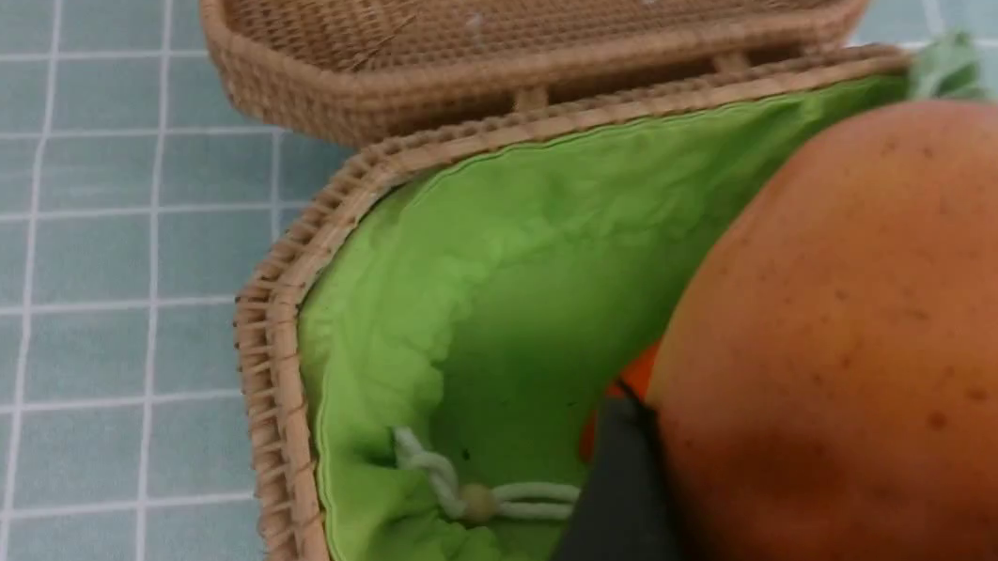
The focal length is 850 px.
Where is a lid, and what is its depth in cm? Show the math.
Pixel: (534, 3)
Edges: (201, 22), (857, 22)
Size in pixels = 857 - 201 = 656 px
True size: about 26.0 cm
Distance from the camera = focal length * true size / size in pixels = 850 * 26.0 / 656 = 33.7 cm
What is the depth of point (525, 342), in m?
0.350
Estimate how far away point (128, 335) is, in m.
0.348
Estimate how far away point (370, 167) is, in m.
0.267
